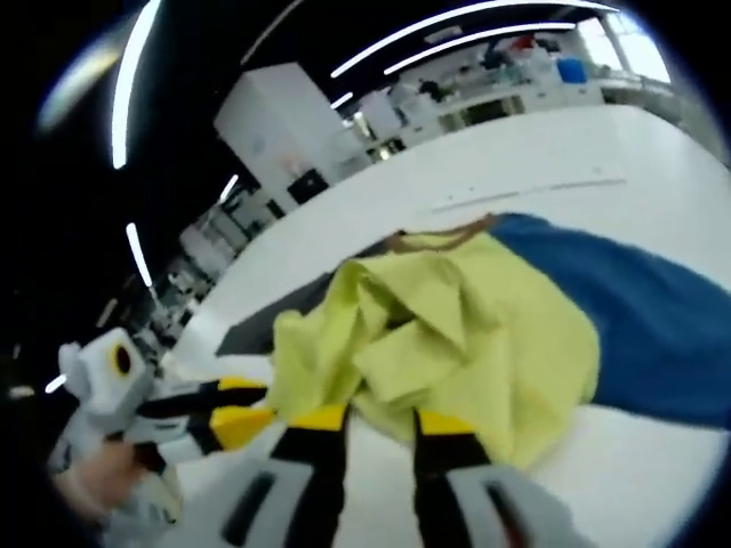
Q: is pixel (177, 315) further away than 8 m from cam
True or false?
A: False
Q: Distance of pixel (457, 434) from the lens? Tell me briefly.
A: Roughly 0.08 m.
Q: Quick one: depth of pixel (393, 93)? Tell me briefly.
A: Somewhere near 3.03 m.
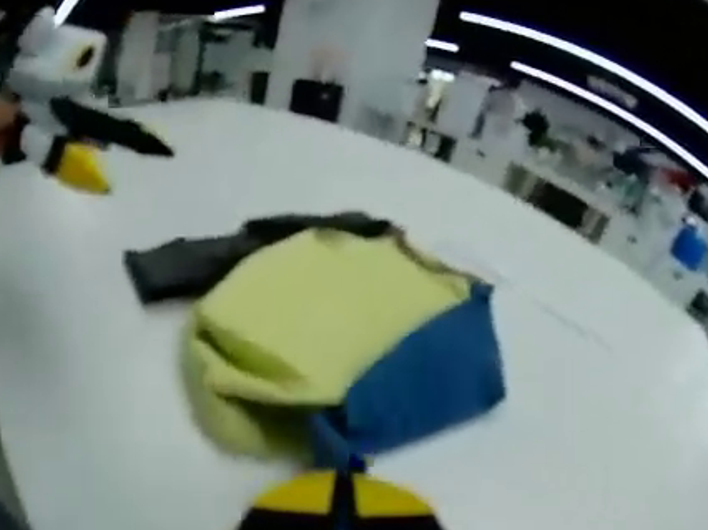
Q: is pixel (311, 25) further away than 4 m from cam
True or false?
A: False
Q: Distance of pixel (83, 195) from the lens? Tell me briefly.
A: Roughly 0.45 m.
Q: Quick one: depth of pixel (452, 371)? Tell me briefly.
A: Somewhere near 0.27 m.
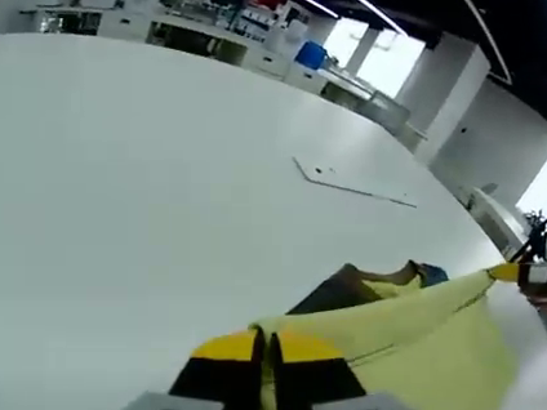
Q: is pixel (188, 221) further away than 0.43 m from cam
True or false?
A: False
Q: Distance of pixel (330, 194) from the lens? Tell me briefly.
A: Roughly 0.34 m.
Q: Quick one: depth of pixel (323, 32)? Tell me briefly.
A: Somewhere near 6.19 m.
